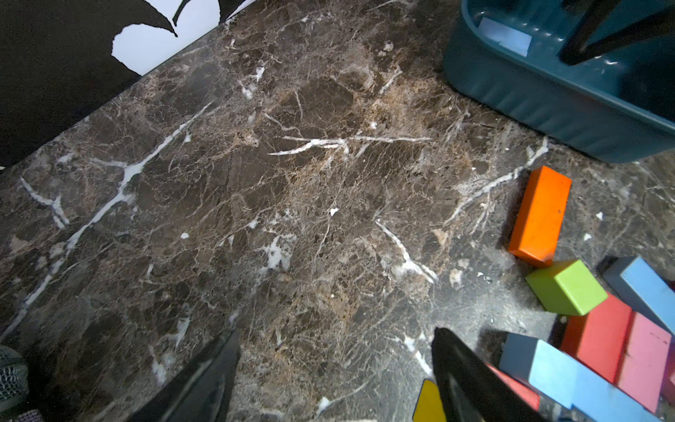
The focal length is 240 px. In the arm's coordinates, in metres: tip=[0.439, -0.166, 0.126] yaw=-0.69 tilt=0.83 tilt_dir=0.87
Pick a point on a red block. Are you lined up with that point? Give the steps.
Red block: at (594, 339)
Spot straight below the gripper: (330, 318)
Offset right in the image ~ 0.204 m
Offset up in the image ~ -0.015 m
Image right, in the arm's axes = (cos(yaw), sin(yaw)) = (cos(-0.69), sin(-0.69)) = (0.771, -0.637)
Image up, in the arm's axes = (-sin(yaw), cos(yaw)) = (0.637, 0.771)
Move = offset right * image right + offset up * image up = 0.204 * (0.771, -0.637) + (-0.015) * (0.637, 0.771) = (0.148, -0.142) m
New position = tip + move = (0.439, -0.166) + (0.148, -0.142) = (0.587, -0.308) m
Length of the move = sqrt(0.148**2 + (-0.142)**2) = 0.205 m
Lined up (within 0.02 m)? 0.205 >= 0.02, so no
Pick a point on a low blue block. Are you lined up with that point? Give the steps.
Low blue block: at (601, 400)
Spot straight below the gripper: (330, 318)
Offset right in the image ~ 0.196 m
Offset up in the image ~ -0.052 m
Image right, in the arm's axes = (cos(yaw), sin(yaw)) = (cos(-0.69), sin(-0.69)) = (0.771, -0.637)
Image up, in the arm's axes = (-sin(yaw), cos(yaw)) = (0.637, 0.771)
Move = offset right * image right + offset up * image up = 0.196 * (0.771, -0.637) + (-0.052) * (0.637, 0.771) = (0.118, -0.165) m
New position = tip + move = (0.439, -0.166) + (0.118, -0.165) = (0.557, -0.331) m
Length of the move = sqrt(0.118**2 + (-0.165)**2) = 0.203 m
Lined up (within 0.02 m)? 0.203 >= 0.02, so no
